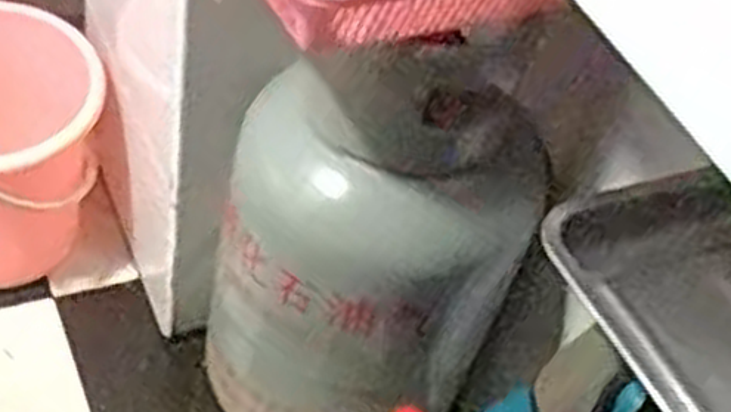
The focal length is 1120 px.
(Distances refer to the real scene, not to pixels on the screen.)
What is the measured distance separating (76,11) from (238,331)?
0.526 meters

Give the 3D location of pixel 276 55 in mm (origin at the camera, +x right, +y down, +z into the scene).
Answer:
(-89, -149, 1142)

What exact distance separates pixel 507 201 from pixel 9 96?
812 millimetres

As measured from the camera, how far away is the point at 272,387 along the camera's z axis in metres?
1.265

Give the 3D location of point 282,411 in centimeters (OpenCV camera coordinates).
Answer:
(-9.3, 23.5, 127.9)

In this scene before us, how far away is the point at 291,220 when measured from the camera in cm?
115.8

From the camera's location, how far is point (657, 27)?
0.619m

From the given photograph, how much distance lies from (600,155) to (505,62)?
0.364 feet

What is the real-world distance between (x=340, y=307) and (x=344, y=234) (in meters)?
0.073

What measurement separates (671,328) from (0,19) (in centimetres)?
109.2

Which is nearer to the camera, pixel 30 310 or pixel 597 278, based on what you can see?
pixel 597 278

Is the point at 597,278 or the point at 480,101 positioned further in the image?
the point at 480,101

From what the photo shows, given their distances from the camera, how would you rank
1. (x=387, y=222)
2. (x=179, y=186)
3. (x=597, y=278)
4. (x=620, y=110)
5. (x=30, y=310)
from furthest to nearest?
(x=30, y=310)
(x=179, y=186)
(x=387, y=222)
(x=620, y=110)
(x=597, y=278)

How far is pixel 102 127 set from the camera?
151.2 centimetres

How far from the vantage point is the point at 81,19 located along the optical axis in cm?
148.0

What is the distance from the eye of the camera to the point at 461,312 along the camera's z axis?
3.672 feet

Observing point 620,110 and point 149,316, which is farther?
point 149,316

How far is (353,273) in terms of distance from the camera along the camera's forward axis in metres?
1.146

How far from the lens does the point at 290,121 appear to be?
1.130 m

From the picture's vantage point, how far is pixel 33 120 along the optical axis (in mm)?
1533

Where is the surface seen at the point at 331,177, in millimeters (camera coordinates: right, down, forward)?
(-34, -27, 1114)

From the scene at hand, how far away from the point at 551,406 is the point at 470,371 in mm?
99

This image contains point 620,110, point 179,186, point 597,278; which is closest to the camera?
point 597,278
